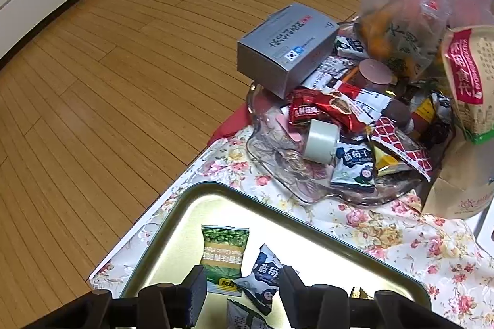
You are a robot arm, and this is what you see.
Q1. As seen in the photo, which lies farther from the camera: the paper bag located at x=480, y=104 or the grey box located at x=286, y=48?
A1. the grey box

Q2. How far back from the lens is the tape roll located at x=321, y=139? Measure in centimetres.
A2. 29.3 cm

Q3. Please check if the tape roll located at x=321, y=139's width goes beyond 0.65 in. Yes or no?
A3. yes

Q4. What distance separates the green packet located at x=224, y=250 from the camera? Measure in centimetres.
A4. 30.2 cm

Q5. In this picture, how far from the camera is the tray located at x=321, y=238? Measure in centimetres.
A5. 29.7 cm

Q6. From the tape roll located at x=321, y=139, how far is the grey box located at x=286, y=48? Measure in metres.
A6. 0.112 m

